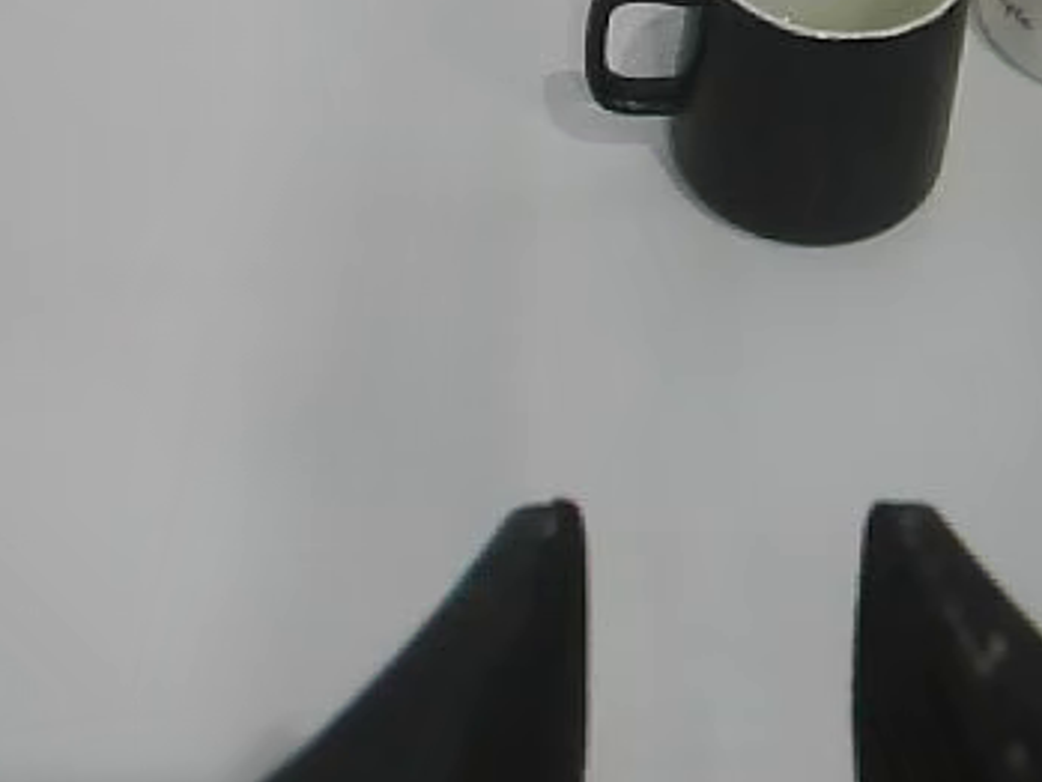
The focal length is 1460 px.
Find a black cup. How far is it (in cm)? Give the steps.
Location: (807, 102)
Opposite edges: (589, 16), (954, 76)
Span in the image = √((954 - 589)² + (76 - 16)²) = 370 px
Real span ≈ 10.9 cm
Depth = focal length × real span / span in the image = 1460 × 10.9 / 370 = 43.0 cm
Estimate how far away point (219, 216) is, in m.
0.45
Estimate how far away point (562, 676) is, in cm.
10.3
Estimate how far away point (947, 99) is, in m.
0.44
